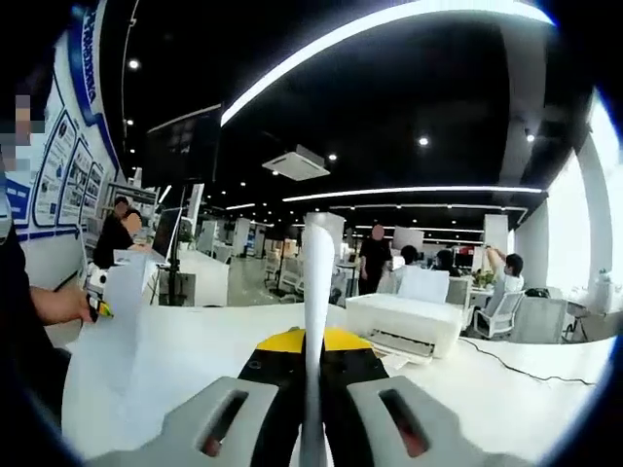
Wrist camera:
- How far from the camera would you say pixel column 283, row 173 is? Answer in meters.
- 3.903 meters
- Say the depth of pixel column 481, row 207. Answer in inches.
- 151.1 inches
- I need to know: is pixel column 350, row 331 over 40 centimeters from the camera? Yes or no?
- yes
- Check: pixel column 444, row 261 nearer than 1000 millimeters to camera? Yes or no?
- no
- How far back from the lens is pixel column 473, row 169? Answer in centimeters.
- 277.8 centimeters
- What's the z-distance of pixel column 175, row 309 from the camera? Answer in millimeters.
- 598 millimeters
